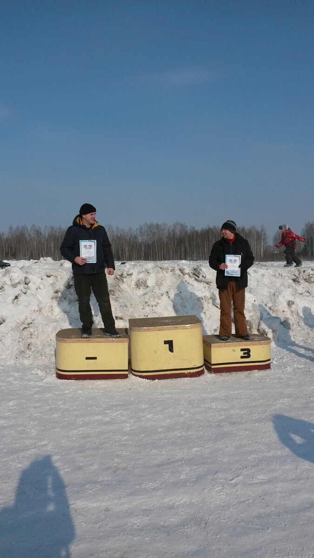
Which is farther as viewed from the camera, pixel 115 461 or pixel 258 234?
pixel 258 234

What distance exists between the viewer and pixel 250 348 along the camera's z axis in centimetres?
684

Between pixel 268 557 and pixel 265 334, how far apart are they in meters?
7.04

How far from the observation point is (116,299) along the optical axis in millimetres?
9609

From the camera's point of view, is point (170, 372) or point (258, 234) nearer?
point (170, 372)

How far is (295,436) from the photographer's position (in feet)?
13.6

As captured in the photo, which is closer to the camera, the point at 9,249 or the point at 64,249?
the point at 64,249

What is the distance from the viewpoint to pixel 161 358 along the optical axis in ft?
21.3

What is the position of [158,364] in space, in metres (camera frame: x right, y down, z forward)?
(0.03, 1.30, 6.47)

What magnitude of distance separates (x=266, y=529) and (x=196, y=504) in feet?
1.73

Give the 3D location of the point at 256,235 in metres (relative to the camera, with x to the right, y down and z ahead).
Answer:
(11.37, -5.04, 48.75)

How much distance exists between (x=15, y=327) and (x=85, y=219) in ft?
9.84

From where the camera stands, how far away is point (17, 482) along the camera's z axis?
3418mm

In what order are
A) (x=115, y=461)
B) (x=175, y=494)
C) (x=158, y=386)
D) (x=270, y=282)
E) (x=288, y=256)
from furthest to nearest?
(x=288, y=256) → (x=270, y=282) → (x=158, y=386) → (x=115, y=461) → (x=175, y=494)

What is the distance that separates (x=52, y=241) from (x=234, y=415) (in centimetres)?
4688

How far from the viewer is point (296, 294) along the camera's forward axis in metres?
10.5

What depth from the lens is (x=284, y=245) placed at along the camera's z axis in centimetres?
1358

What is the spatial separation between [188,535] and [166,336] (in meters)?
3.88

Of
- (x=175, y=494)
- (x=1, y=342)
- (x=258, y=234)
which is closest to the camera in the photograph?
(x=175, y=494)

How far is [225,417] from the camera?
477 cm

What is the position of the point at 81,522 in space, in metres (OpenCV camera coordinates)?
(-0.51, 1.64, 2.86)

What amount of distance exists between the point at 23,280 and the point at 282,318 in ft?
19.3

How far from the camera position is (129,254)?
139 ft
